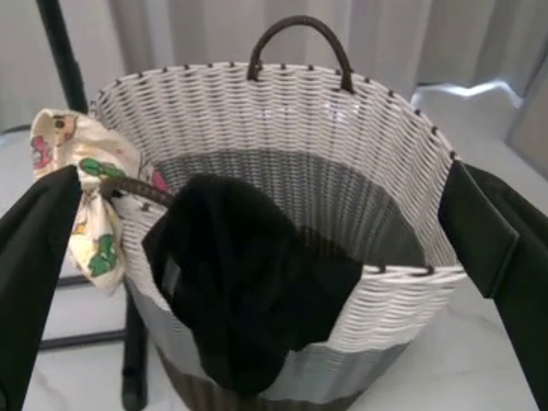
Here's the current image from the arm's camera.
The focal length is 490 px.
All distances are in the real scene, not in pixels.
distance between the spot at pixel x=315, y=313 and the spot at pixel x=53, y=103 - 43.8 inches
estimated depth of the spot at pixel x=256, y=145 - 30.0 inches
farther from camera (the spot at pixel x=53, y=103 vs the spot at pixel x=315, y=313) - The spot at pixel x=53, y=103
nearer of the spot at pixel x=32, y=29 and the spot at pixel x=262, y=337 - The spot at pixel x=262, y=337
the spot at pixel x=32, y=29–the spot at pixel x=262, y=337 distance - 41.5 inches
